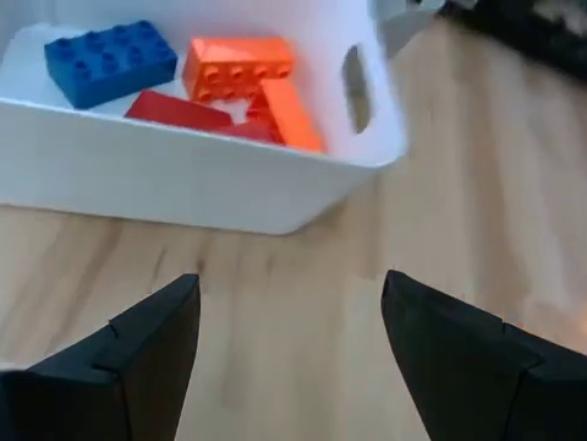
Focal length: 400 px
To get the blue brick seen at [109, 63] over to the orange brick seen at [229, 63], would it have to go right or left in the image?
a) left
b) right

b

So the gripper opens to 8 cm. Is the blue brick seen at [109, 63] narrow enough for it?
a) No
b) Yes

b

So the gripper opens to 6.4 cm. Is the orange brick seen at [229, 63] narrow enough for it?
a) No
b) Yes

b

